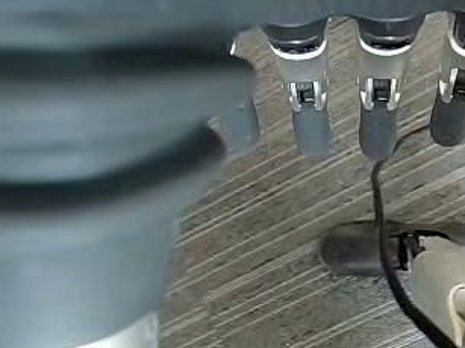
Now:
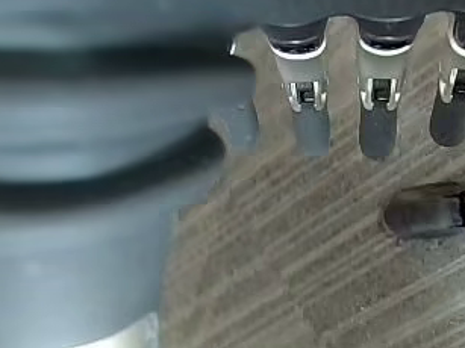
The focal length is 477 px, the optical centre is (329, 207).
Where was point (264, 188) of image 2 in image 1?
[193, 206]
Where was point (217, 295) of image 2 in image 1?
hidden
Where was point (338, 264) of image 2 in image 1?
[267, 295]
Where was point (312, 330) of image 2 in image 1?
out of view
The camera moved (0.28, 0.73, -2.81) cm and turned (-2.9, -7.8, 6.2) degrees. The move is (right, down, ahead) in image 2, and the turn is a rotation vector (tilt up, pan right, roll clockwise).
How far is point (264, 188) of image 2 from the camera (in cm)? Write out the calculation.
In image 1: (193, 206)
Lens distortion: small
Corrected for the turn = (193, 206) rotated by (2.9, 7.8, -6.2) degrees = (260, 193)
Parallax in y = 193 − 188 = 5 px, too small to triangulate
Estimated depth ≈ 66.2 cm
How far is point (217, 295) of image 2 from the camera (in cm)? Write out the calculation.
In image 1: hidden, so can't triangulate
Estimated depth ≈ 71.4 cm
